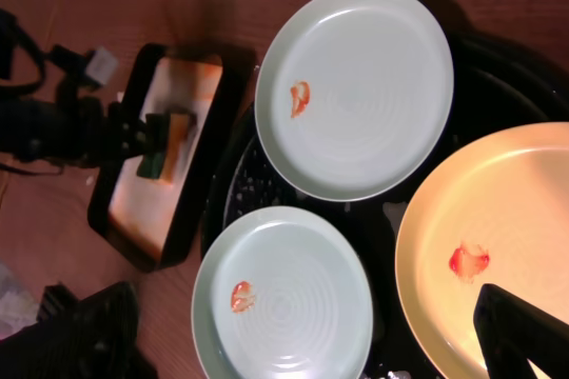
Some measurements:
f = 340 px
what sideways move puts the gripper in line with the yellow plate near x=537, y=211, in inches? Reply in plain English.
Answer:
Roughly 6.1 inches right for the yellow plate near x=537, y=211.
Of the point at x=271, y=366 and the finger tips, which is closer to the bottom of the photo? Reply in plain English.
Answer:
The point at x=271, y=366 is closer to the bottom edge than the finger tips.
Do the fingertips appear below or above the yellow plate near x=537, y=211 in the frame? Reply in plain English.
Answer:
In the frame, the fingertips are below the yellow plate near x=537, y=211.
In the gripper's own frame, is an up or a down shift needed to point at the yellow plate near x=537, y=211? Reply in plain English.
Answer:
In the gripper's own frame, pointing straight at the yellow plate near x=537, y=211 requires the gripper to move down.
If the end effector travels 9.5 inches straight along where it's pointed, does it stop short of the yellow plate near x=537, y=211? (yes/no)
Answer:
no
